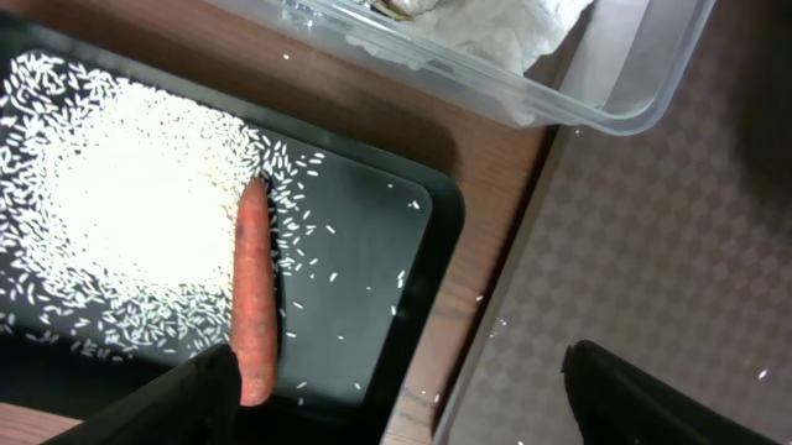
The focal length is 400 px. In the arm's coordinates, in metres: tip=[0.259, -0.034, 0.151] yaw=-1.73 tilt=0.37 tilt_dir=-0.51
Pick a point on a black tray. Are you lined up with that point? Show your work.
Black tray: pixel (370, 247)
Where the gripper would land: (363, 249)
Gap right in the image ≈ 0.005 m
Gap up in the image ≈ 0.001 m
Image right, in the arm's axes = (cos(yaw), sin(yaw)) = (cos(-1.73), sin(-1.73)) = (-0.159, -0.987)
Image up, in the arm's axes = (-sin(yaw), cos(yaw)) = (0.987, -0.159)
Move = gap right * image right + gap up * image up = 0.005 * (-0.159, -0.987) + 0.001 * (0.987, -0.159) = (0.000, -0.005) m
Goal = tip + move = (0.259, -0.034) + (0.000, -0.005) = (0.259, -0.039) m
Length of the move = sqrt(0.000^2 + (-0.005)^2) = 0.005 m
Lined up (within 0.02 m)? 0.005 < 0.02, so yes
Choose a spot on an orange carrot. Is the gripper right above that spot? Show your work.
Orange carrot: pixel (254, 291)
Where the gripper would land: (363, 249)
Gap right in the image ≈ -0.063 m
Gap up in the image ≈ -0.020 m
Image right, in the arm's axes = (cos(yaw), sin(yaw)) = (cos(-1.73), sin(-1.73)) = (-0.159, -0.987)
Image up, in the arm's axes = (-sin(yaw), cos(yaw)) = (0.987, -0.159)
Move = gap right * image right + gap up * image up = -0.063 * (-0.159, -0.987) + (-0.020) * (0.987, -0.159) = (-0.010, 0.065) m
Goal = tip + move = (0.259, -0.034) + (-0.010, 0.065) = (0.249, 0.031) m
Length of the move = sqrt((-0.010)^2 + 0.065^2) = 0.066 m
Lined up (within 0.02 m)? 0.066 >= 0.02, so no
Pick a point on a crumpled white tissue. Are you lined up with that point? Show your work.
Crumpled white tissue: pixel (496, 25)
Where the gripper would land: (363, 249)
Gap right in the image ≈ 0.069 m
Gap up in the image ≈ 0.126 m
Image right, in the arm's axes = (cos(yaw), sin(yaw)) = (cos(-1.73), sin(-1.73)) = (-0.159, -0.987)
Image up, in the arm's axes = (-sin(yaw), cos(yaw)) = (0.987, -0.159)
Move = gap right * image right + gap up * image up = 0.069 * (-0.159, -0.987) + 0.126 * (0.987, -0.159) = (0.113, -0.088) m
Goal = tip + move = (0.259, -0.034) + (0.113, -0.088) = (0.372, -0.122) m
Length of the move = sqrt(0.113^2 + (-0.088)^2) = 0.143 m
Lined up (within 0.02 m)? 0.143 >= 0.02, so no
